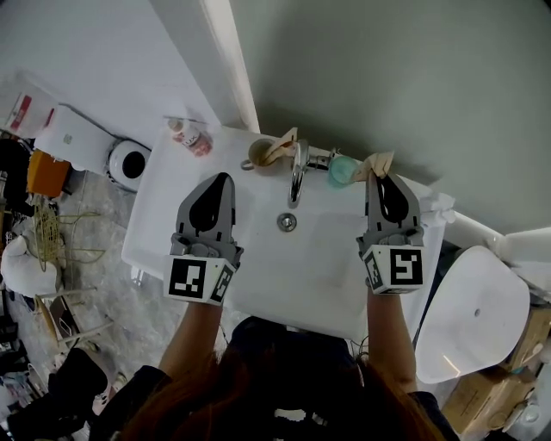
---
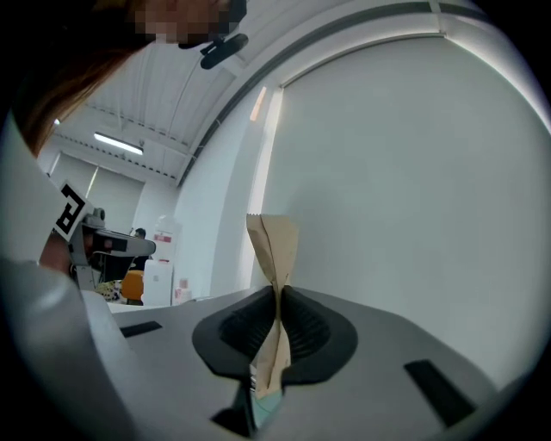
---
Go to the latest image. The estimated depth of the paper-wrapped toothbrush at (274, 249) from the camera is 98 mm.
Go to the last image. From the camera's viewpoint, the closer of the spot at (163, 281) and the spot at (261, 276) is the spot at (261, 276).
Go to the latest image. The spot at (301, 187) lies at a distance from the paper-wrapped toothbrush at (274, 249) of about 419 mm.
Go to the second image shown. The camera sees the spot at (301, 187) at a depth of 477 mm.
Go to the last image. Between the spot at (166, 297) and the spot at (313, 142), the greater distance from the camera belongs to the spot at (166, 297).
